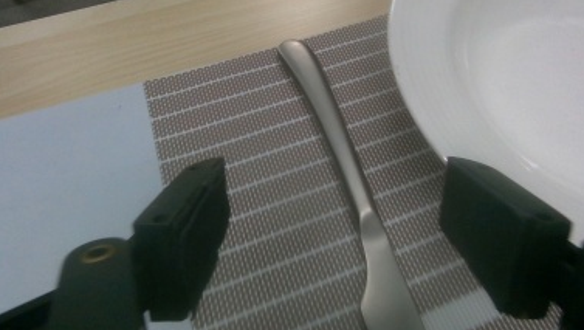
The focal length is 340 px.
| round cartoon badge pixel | Round cartoon badge not visible. |
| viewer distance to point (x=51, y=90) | 20.6cm. |
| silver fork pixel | No silver fork visible. |
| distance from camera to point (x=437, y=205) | 14.7cm. |
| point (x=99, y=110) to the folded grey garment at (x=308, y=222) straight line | Not found. |
